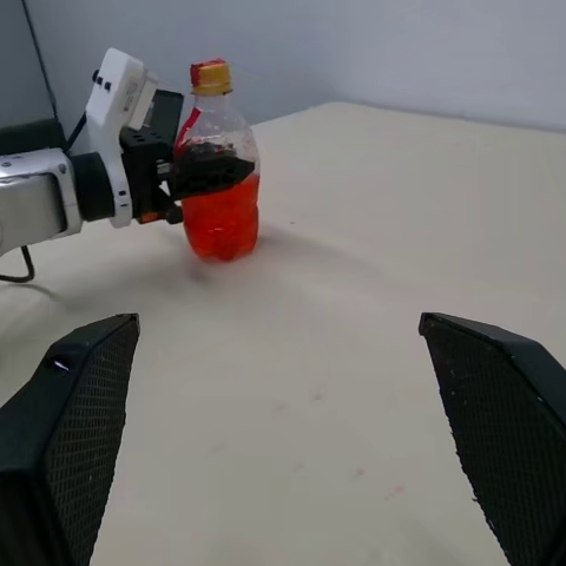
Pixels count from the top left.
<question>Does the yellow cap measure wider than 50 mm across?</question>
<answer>no</answer>
